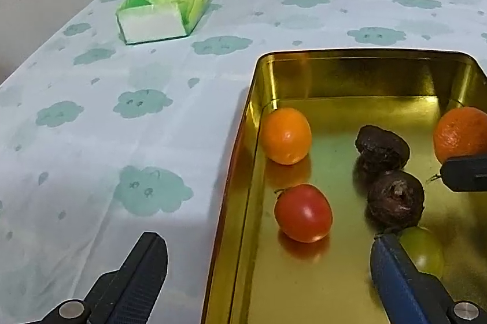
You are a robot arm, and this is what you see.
The real-world width of the red tomato located at (x=302, y=211) is close to 3 centimeters.
Of the green tomato located at (x=417, y=242) and the red tomato located at (x=302, y=211), the more remote from the camera is the red tomato.
The straight-line distance between the red tomato located at (x=302, y=211) and the dark fruit located at (x=395, y=197) is 5 centimeters.
The dark fruit located at (x=395, y=197) appears at a camera distance of 19 centimeters.
